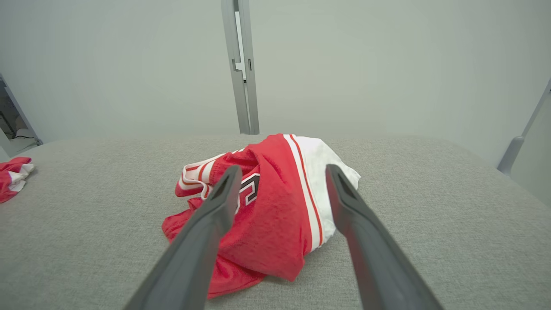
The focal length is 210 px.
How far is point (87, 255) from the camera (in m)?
0.228
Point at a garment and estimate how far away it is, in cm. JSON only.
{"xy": [284, 226], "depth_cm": 18.5}
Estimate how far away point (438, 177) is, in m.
0.329
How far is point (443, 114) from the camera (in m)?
0.719
